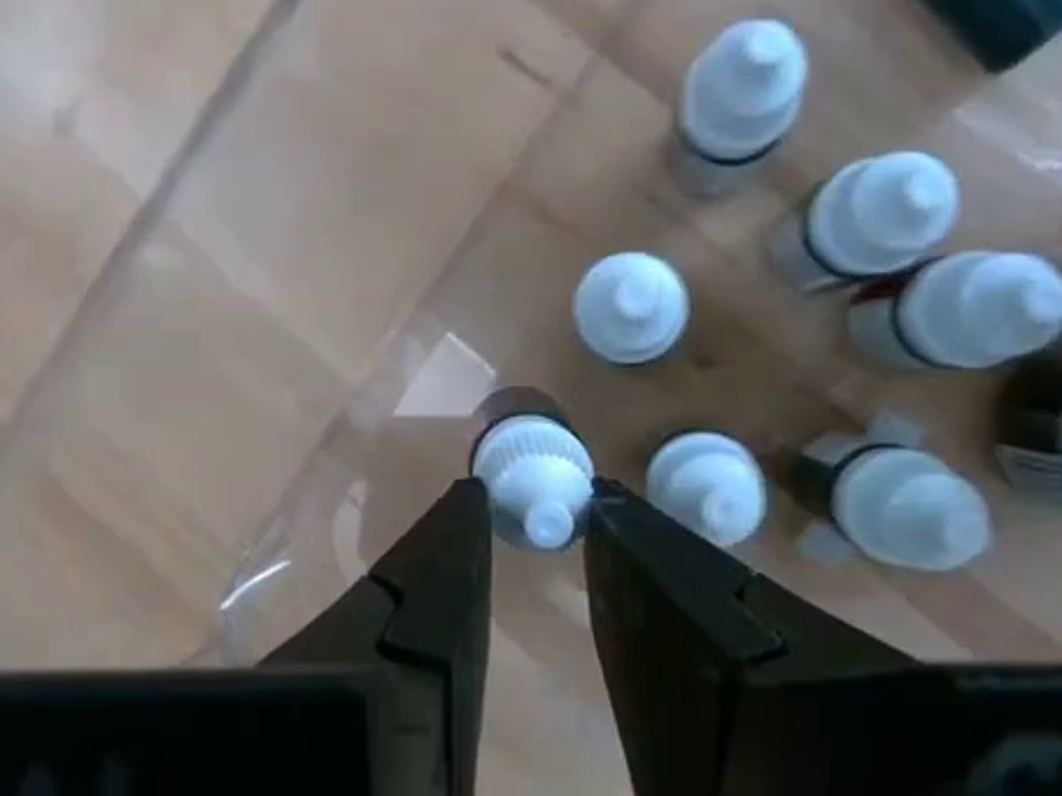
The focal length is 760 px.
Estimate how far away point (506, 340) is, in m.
0.161
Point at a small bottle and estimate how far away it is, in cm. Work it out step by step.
Position in the image: (963, 315)
Edge pixels: (963, 252), (963, 368)
Size in the image = 368 - 252 = 116 px
Actual size ~ 1.7 cm
Distance = focal length * actual size / size in the image = 760 * 1.7 / 116 = 11.1 cm
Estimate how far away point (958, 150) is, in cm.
14.7
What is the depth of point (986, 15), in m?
0.136
